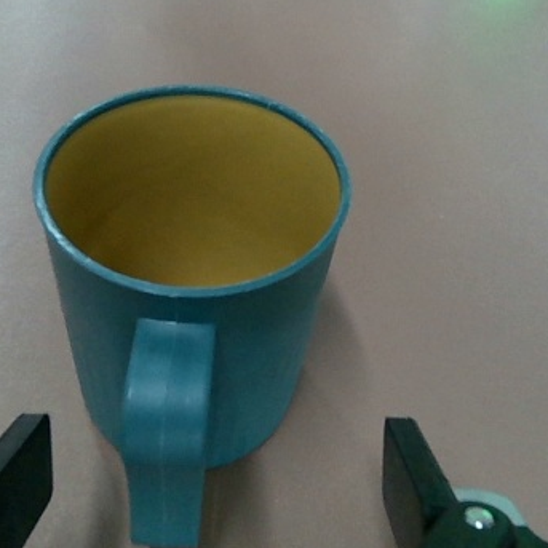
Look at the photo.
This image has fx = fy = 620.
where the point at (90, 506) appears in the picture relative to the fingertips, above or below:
below
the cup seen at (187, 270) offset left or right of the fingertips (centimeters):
left by 1.6
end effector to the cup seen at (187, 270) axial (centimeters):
7.2
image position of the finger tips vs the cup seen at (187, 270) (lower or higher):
lower
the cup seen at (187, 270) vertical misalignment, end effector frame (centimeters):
up by 2.8
